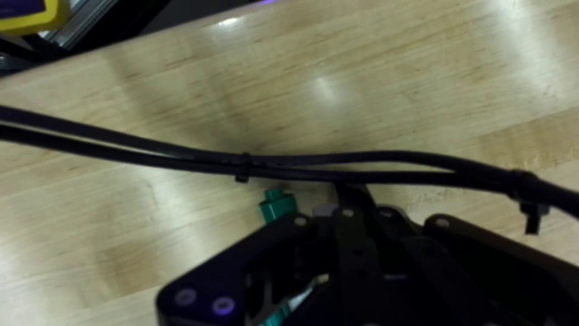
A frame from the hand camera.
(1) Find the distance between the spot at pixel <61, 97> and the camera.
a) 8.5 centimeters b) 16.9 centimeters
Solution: b
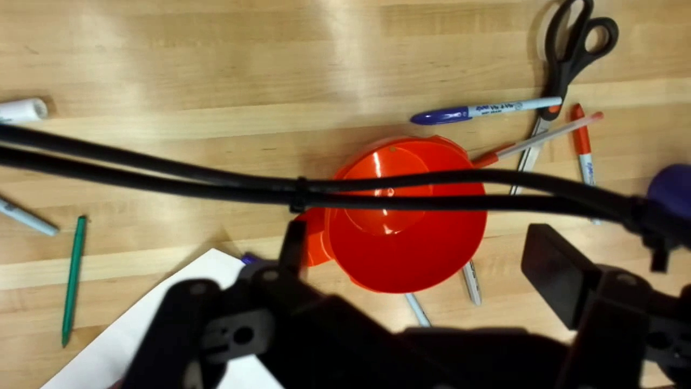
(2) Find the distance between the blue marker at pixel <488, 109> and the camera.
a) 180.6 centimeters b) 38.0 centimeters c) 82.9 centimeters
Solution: b
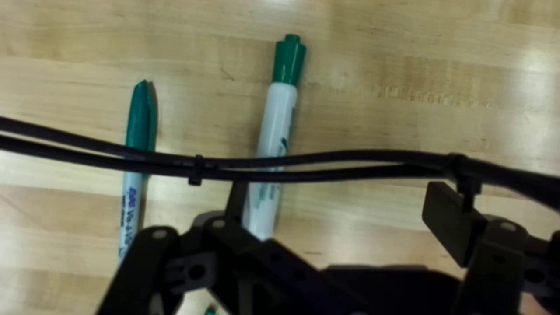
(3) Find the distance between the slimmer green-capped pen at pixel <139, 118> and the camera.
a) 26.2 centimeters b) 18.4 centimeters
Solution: b
